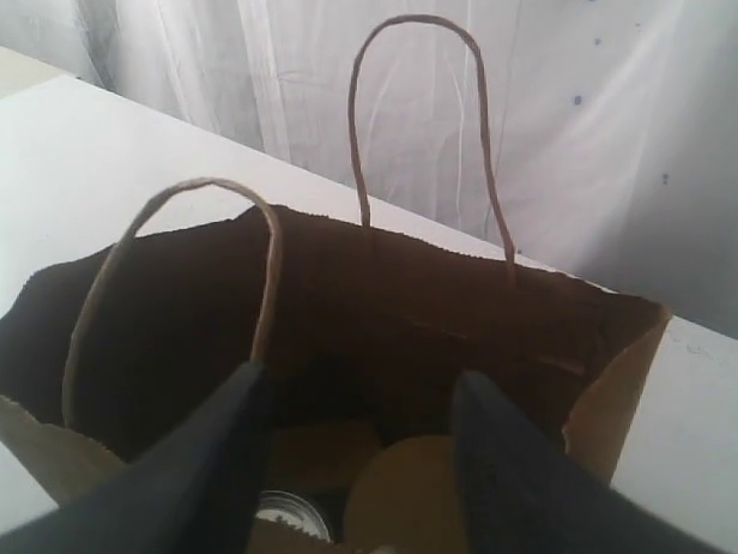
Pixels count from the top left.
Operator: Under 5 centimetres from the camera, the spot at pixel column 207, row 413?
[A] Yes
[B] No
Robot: B
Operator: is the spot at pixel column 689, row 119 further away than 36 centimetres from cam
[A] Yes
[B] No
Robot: A
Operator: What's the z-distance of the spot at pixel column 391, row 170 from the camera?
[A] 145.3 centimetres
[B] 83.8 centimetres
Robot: B
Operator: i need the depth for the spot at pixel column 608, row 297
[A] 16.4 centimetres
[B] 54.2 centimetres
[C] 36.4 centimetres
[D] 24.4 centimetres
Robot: D
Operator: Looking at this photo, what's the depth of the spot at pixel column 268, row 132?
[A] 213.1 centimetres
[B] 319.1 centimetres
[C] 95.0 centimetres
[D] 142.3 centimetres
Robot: C
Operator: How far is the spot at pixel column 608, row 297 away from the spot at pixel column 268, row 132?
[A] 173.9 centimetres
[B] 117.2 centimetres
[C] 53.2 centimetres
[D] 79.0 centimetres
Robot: D
